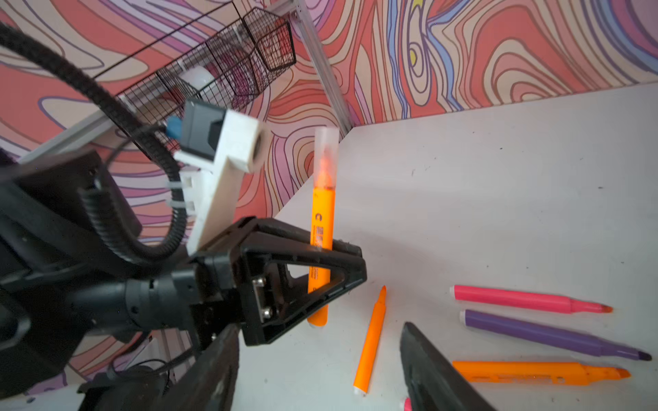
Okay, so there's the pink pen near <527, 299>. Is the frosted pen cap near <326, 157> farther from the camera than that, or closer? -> Closer
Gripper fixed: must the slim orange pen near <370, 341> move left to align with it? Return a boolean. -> True
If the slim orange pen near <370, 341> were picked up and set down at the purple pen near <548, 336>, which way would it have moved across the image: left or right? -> Right
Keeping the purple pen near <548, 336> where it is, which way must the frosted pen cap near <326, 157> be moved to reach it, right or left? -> Right
